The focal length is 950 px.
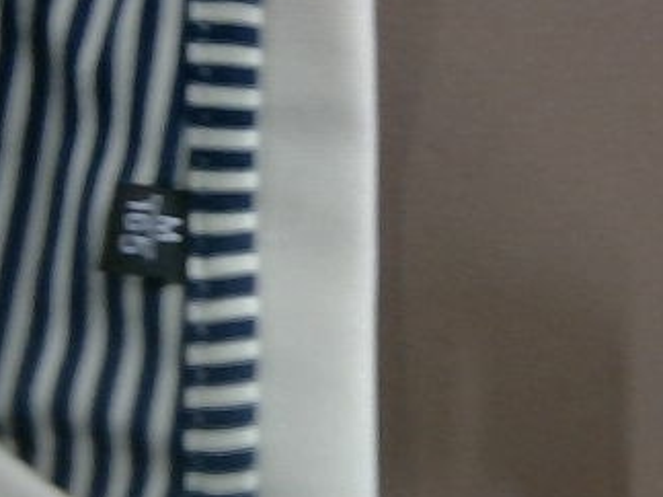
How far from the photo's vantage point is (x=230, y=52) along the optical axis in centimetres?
15.1

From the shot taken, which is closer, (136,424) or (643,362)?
(136,424)

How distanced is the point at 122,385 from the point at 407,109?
66 mm

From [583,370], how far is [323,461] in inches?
2.06

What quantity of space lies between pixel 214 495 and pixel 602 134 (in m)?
0.092

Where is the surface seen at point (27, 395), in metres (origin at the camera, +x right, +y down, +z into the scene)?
(-0.047, 0.023, 0.154)

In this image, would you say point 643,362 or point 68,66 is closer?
point 68,66

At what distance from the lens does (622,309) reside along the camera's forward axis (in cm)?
17.5

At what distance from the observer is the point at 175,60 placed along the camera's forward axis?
151 millimetres

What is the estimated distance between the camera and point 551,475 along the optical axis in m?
0.175

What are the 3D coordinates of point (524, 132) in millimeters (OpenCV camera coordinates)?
(35, -21, 170)

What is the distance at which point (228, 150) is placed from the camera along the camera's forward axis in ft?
0.499

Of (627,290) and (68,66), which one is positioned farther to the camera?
(627,290)

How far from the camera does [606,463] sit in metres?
0.176

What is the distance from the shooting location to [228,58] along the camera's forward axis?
151 mm

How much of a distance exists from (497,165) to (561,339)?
34mm

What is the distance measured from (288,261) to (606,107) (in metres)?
0.066

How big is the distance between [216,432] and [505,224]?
62 mm

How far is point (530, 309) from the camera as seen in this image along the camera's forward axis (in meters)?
0.172

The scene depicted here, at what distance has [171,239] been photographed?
15.1cm

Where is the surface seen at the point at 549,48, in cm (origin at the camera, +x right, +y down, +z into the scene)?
(4.0, -3.7, 16.9)
